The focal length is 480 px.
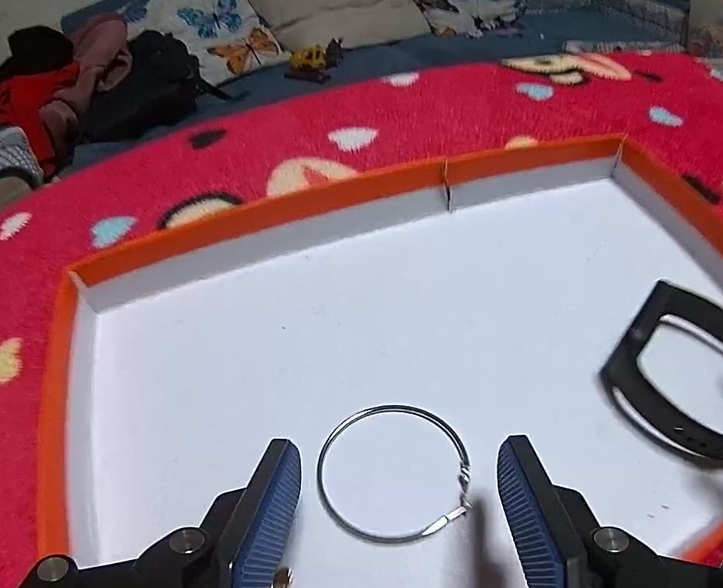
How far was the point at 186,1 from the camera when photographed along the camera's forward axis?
1258mm

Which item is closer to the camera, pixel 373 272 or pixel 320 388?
pixel 320 388

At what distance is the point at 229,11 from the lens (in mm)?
1330

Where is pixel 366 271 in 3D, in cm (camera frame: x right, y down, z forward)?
(0.2, -1.0, 21.0)

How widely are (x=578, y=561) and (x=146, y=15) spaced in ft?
5.448

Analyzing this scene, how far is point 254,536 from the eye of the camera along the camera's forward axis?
3.23 inches

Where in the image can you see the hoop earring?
[394, 475]

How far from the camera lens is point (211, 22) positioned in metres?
1.314

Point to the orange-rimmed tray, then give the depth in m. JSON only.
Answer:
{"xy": [258, 226], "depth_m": 0.210}

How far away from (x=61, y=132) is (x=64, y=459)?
1187 mm

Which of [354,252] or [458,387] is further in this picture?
[354,252]

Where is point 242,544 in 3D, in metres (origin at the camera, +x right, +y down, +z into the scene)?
(-0.023, 0.046, 0.078)

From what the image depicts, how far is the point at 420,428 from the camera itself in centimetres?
15.6

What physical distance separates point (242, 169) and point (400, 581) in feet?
0.819

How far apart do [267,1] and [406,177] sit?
4.977 feet

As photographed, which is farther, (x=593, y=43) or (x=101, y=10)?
(x=593, y=43)

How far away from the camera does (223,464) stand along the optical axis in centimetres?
15.2

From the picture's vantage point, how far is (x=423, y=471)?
0.146 metres

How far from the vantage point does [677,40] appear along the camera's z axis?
1426mm
